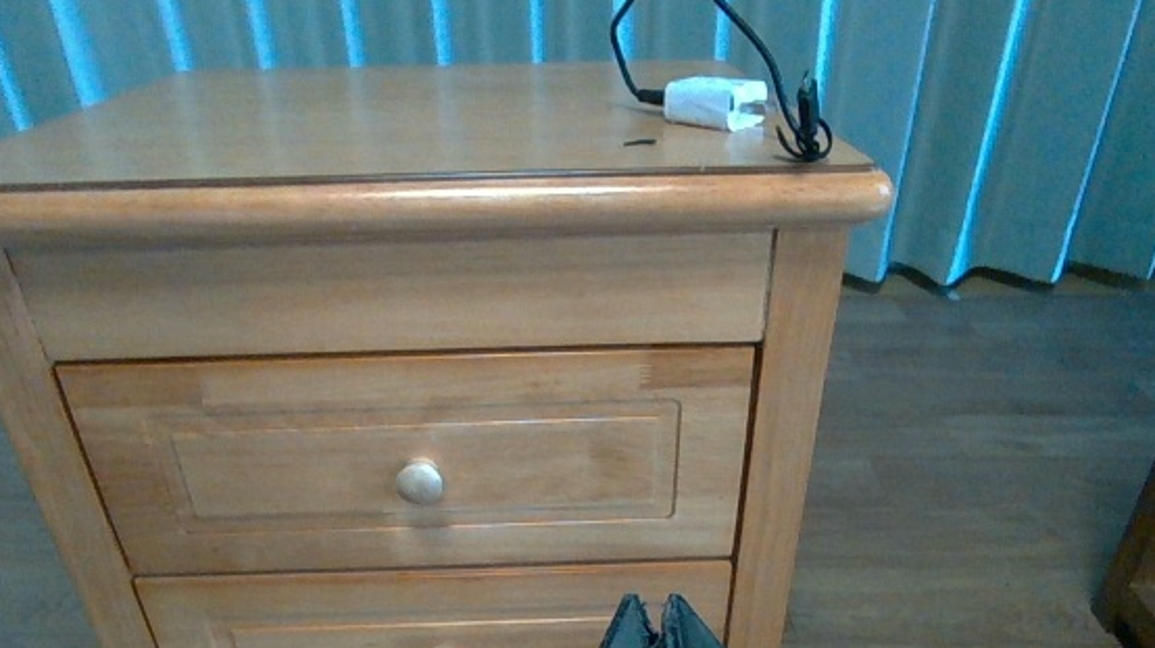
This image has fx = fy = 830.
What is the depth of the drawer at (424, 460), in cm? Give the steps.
Real span ~ 36.6 cm
Endpoints: (93, 470), (741, 452)
Apparent span = sqrt((741 - 93)**2 + (470 - 452)**2) = 648 px
Depth = focal length * real span / apparent span = 830 * 36.6 / 648 = 46.9 cm
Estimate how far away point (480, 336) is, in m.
0.43
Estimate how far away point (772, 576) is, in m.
0.52
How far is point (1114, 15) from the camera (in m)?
1.26
